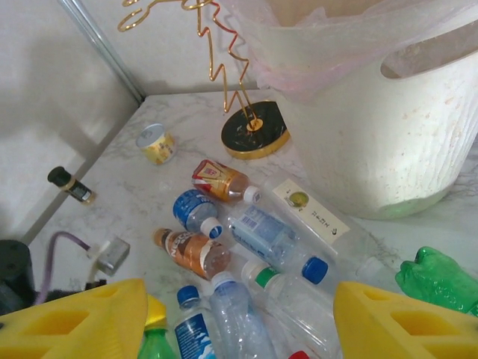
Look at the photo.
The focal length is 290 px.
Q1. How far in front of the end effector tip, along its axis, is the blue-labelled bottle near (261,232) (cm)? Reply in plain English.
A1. Around 27.2 cm forward.

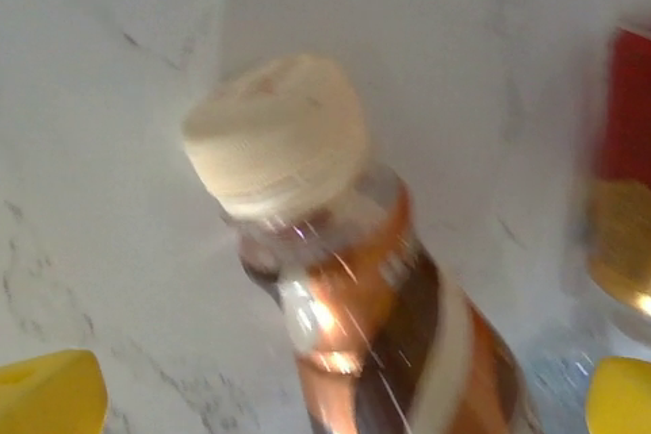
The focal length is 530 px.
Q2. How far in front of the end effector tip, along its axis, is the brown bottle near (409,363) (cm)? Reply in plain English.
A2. Around 1.0 cm forward.

